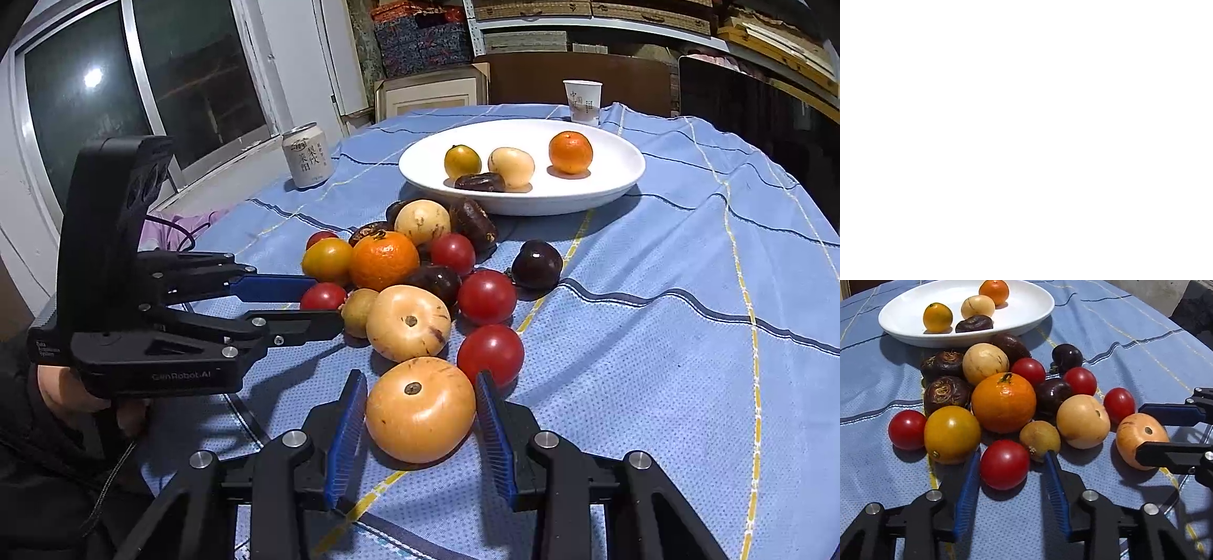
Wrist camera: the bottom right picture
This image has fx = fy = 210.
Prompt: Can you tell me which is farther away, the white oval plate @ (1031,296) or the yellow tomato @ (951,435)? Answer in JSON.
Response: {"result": "white oval plate"}

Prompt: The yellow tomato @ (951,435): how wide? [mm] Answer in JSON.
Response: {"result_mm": 36}

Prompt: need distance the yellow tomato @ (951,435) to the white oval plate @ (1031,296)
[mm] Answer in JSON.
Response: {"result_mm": 283}

